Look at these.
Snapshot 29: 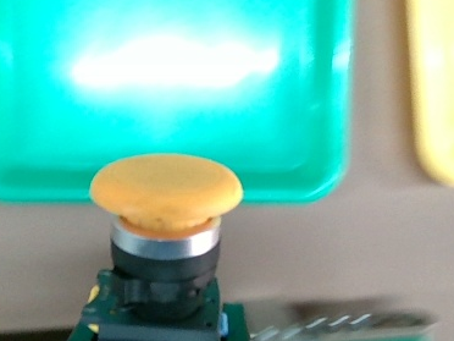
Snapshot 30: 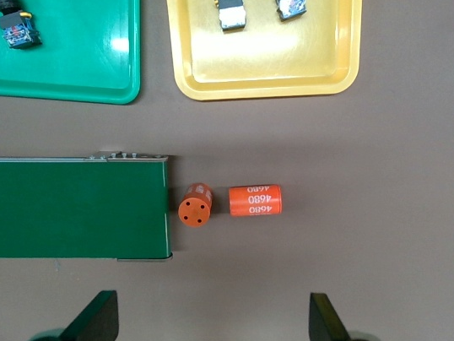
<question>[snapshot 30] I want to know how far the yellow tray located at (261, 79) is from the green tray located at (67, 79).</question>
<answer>roughly 11.5 inches</answer>
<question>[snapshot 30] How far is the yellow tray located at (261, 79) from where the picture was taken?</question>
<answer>I'd estimate 19.5 inches.</answer>
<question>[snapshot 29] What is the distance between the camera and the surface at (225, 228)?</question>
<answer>It's 13.5 inches away.</answer>
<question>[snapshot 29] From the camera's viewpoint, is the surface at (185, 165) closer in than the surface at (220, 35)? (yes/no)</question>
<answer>yes</answer>
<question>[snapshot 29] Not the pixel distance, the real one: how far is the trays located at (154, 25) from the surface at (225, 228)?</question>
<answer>Roughly 6.0 inches.</answer>
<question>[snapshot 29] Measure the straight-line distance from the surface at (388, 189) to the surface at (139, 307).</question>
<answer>10.6 inches</answer>
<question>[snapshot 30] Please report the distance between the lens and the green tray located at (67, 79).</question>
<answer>The depth is 19.7 inches.</answer>
